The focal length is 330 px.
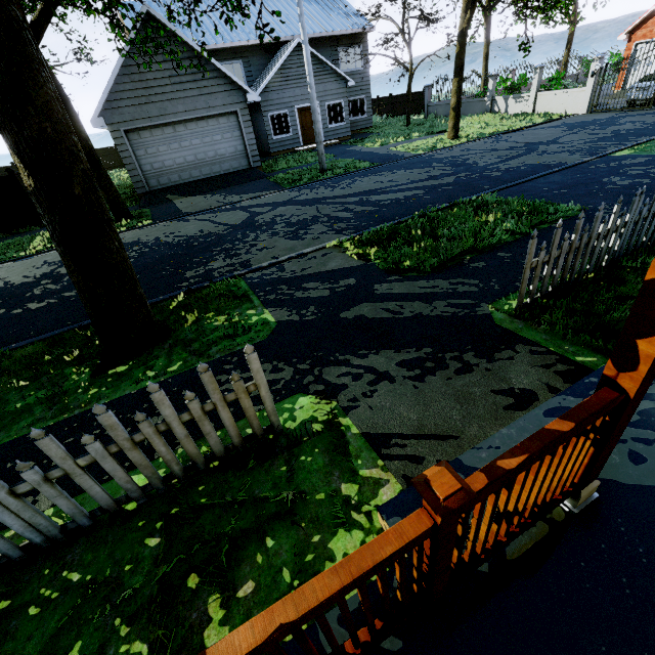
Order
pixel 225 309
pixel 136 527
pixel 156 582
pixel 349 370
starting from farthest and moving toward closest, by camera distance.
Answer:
pixel 225 309 → pixel 349 370 → pixel 136 527 → pixel 156 582

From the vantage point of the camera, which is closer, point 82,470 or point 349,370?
point 82,470

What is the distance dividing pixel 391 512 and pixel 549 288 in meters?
4.01

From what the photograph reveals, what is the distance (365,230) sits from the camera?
8125 mm

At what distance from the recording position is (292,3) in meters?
23.1

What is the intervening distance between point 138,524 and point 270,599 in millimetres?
1327

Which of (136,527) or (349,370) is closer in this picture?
(136,527)

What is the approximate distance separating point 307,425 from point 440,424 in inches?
49.9

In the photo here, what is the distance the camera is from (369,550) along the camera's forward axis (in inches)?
41.8

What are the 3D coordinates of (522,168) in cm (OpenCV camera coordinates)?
(639, -521, 1073)

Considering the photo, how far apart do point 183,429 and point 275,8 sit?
30182 millimetres

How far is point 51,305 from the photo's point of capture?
7109 mm

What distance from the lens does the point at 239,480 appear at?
9.42ft

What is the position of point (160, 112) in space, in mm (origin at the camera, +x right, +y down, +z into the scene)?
(-7181, -9245, 14055)

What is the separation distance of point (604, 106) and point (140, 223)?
2615 cm

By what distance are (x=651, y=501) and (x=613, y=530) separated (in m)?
0.32

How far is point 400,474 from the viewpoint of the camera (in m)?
2.65

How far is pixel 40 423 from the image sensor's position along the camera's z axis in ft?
12.9

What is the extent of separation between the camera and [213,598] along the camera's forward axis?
216cm

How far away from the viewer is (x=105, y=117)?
1338 cm

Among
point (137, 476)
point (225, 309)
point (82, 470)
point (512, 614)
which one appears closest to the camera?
point (512, 614)

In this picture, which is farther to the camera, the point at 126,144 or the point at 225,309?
the point at 126,144

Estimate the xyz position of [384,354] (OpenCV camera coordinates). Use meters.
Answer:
(0.69, 0.33, 3.99)
